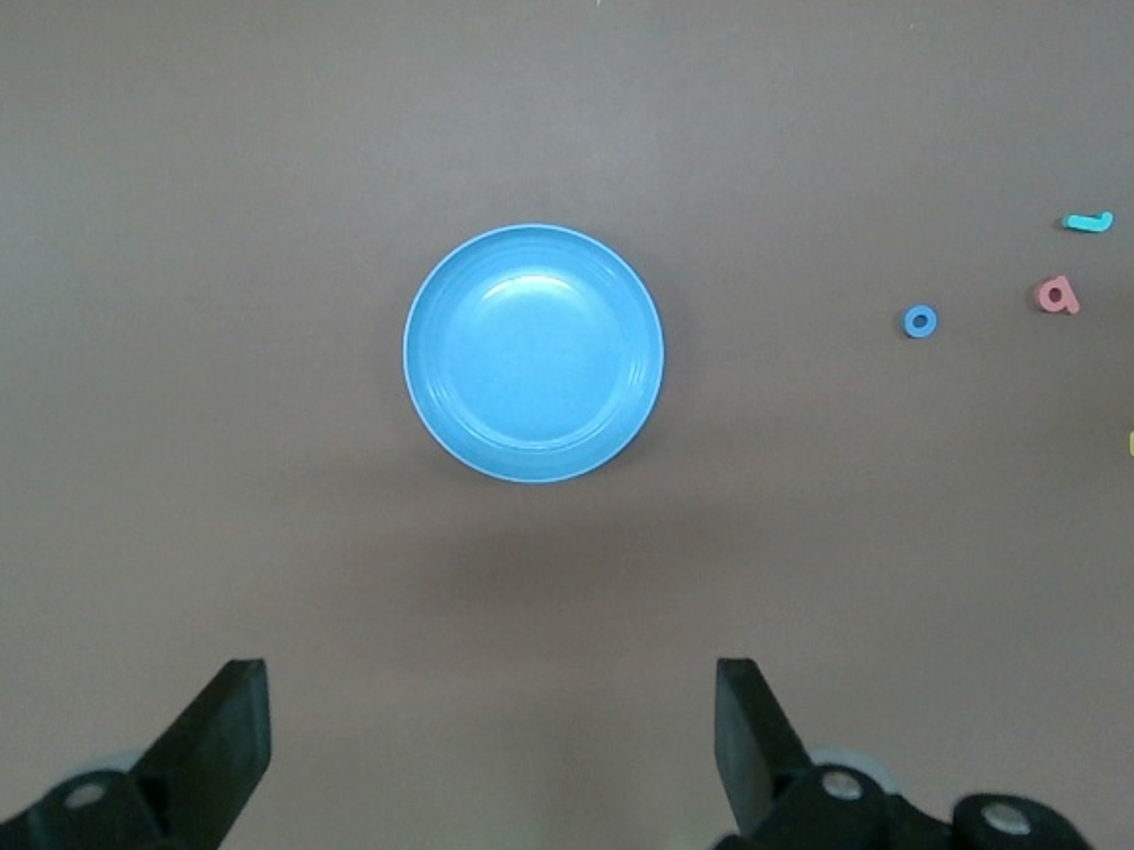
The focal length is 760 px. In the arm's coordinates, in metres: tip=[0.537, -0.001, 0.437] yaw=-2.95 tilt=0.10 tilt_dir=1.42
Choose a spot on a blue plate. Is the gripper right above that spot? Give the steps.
Blue plate: at (533, 335)
Going straight down, the gripper lands at: (548, 366)
Gap right in the image ≈ -0.011 m
Gap up in the image ≈ 0.023 m
Image right, in the arm's axes = (cos(yaw), sin(yaw)) = (cos(-2.95), sin(-2.95)) = (-0.982, -0.190)
Image up, in the arm's axes = (-sin(yaw), cos(yaw)) = (0.190, -0.982)
Move = gap right × image right + gap up × image up = -0.011 × (-0.982, -0.190) + 0.023 × (0.190, -0.982) = (0.015, -0.020) m
New position = tip + move = (0.537, -0.001) + (0.015, -0.020) = (0.552, -0.021) m
Distance to move = √(0.015² + (-0.020)²) = 0.025 m
Lined up (within 0.02 m)? 0.025 ≥ 0.02, so no
